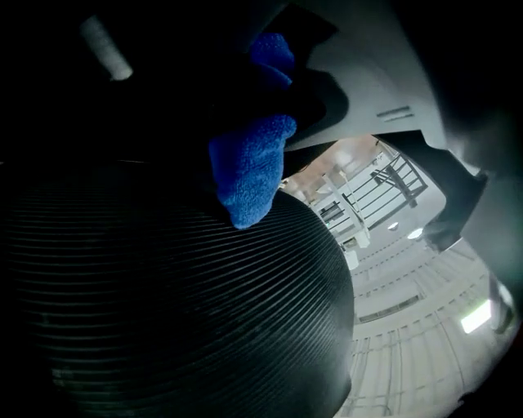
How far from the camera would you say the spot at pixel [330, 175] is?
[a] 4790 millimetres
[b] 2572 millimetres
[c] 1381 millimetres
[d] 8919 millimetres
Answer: c
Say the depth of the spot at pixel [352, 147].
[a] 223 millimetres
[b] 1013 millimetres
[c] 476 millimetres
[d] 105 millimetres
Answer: b
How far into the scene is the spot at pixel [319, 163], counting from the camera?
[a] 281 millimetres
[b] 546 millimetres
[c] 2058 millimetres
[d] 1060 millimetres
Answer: d
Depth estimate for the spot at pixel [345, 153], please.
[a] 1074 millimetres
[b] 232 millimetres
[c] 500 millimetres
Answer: a
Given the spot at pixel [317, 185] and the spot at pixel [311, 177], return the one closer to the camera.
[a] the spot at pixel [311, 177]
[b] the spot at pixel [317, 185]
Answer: a
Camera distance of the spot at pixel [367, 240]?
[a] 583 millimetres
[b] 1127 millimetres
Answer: b
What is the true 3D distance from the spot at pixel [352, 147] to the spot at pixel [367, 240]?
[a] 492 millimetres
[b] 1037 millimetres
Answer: b
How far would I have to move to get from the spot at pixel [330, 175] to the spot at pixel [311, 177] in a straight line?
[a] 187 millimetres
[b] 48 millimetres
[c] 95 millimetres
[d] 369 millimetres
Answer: d
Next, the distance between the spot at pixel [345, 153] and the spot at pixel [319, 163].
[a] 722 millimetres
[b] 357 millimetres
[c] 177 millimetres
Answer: b
